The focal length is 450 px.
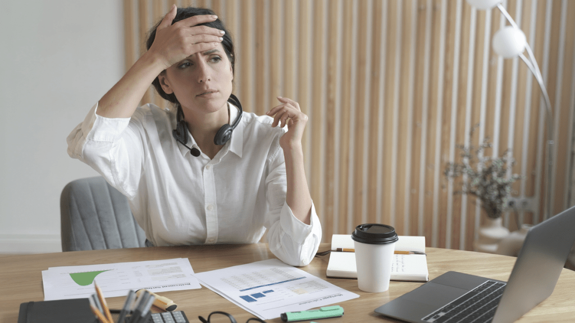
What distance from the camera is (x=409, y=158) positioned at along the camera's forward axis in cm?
321

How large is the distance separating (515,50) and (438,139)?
0.79 meters

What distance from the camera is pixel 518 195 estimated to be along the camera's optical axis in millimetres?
3170

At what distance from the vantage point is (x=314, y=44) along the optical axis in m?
3.12

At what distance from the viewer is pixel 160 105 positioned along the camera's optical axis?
10.3 ft

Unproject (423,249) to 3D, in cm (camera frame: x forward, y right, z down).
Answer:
(134, 40, 26)

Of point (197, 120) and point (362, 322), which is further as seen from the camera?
point (197, 120)

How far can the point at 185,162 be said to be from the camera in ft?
4.99

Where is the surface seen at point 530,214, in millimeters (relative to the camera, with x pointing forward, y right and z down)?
(3184, 1704, 372)

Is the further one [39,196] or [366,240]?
[39,196]

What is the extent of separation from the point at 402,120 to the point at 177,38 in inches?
85.9

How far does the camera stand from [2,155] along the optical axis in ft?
10.8

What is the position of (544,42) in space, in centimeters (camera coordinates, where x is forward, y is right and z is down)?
(303, 172, -80)

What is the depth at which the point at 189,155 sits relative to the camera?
1.53m

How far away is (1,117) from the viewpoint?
3.24 meters

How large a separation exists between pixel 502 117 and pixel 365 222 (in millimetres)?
1191

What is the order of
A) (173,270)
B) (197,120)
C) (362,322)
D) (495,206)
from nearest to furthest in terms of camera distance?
(362,322)
(173,270)
(197,120)
(495,206)

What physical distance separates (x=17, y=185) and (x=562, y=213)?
3.52m

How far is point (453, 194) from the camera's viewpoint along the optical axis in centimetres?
304

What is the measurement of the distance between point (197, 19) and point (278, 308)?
2.72 feet

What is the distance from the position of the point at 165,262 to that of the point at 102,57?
2369 mm

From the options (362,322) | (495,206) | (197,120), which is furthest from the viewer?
(495,206)

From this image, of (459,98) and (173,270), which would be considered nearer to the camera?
(173,270)
